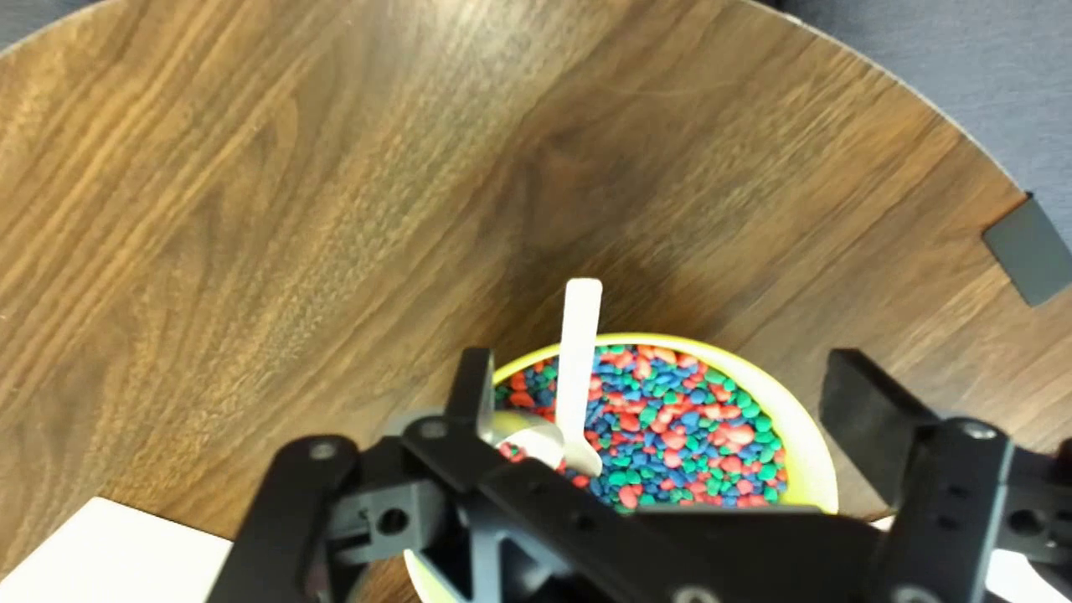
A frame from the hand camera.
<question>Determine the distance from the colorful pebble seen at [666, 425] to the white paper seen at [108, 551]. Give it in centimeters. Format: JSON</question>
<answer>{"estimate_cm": 27}</answer>
